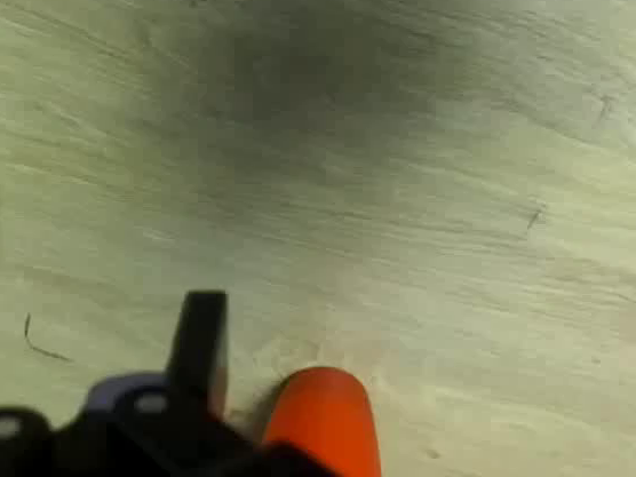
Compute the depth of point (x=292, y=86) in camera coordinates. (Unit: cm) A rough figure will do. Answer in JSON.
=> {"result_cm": 38}
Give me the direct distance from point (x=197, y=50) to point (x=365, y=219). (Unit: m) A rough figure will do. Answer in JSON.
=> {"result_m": 0.12}
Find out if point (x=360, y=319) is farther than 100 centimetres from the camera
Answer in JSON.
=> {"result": false}
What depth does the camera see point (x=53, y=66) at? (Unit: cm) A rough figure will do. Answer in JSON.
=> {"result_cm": 39}
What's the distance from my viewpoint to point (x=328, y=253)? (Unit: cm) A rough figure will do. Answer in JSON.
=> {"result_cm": 44}
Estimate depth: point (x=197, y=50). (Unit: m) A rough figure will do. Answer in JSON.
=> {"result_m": 0.38}
